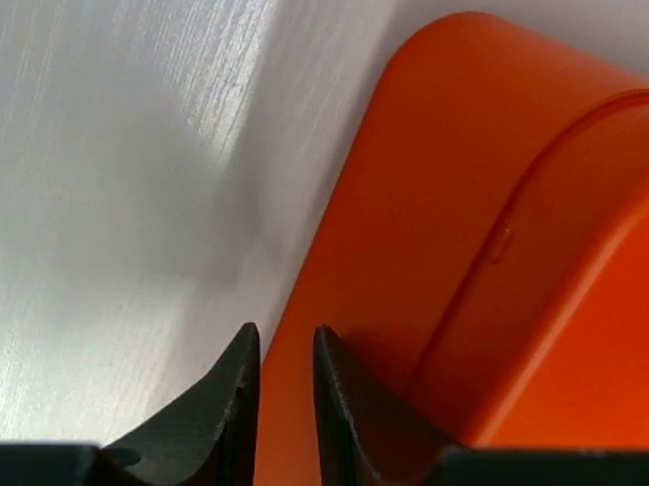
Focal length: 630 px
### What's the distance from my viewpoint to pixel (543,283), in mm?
104

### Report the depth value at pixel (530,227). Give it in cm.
10.7

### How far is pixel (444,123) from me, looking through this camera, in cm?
12.5

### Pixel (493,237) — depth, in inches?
4.4

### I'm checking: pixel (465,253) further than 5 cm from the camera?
Yes

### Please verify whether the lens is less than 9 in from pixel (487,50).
Yes

